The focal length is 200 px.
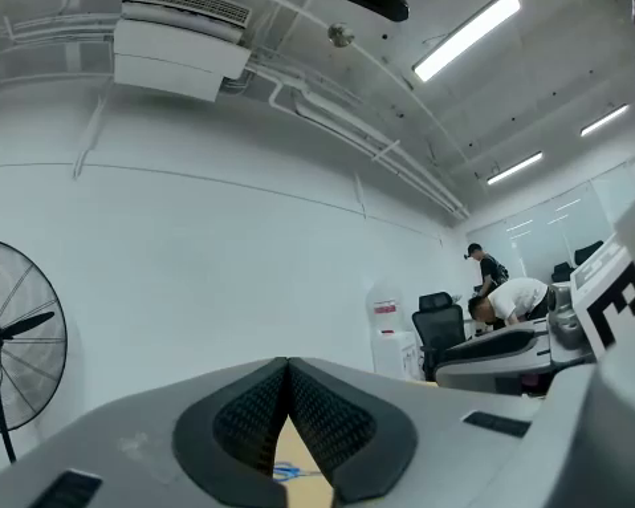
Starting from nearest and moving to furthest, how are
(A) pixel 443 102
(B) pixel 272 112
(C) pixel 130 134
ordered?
(C) pixel 130 134 < (B) pixel 272 112 < (A) pixel 443 102

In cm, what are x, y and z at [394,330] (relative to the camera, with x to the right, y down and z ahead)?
(66.3, 64.1, 162.3)

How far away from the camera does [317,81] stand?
156.8 centimetres

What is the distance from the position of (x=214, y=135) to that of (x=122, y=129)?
704mm

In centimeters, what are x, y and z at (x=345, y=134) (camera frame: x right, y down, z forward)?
(29.6, -114.9, 180.8)

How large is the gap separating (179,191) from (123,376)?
3.612ft

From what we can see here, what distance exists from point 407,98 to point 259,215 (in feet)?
9.303

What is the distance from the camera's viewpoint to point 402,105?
2.564 m

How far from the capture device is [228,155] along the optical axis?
137.6 cm

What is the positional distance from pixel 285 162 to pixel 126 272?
5.041ft

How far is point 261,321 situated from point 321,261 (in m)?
0.689

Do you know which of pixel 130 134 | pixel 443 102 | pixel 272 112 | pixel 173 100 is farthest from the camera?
pixel 443 102

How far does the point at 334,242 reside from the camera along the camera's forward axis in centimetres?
179.2

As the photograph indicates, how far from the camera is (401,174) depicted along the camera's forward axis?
255.0 centimetres

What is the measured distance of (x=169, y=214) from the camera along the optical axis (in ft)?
3.198

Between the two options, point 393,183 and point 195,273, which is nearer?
point 195,273

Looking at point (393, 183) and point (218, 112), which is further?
point (393, 183)

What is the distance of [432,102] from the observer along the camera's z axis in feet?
8.245

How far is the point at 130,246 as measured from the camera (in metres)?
0.788

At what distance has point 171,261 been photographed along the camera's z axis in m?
0.915

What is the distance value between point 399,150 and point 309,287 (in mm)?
1872

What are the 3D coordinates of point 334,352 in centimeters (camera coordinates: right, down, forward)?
(14.5, 73.4, 142.5)

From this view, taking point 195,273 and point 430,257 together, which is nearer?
point 195,273
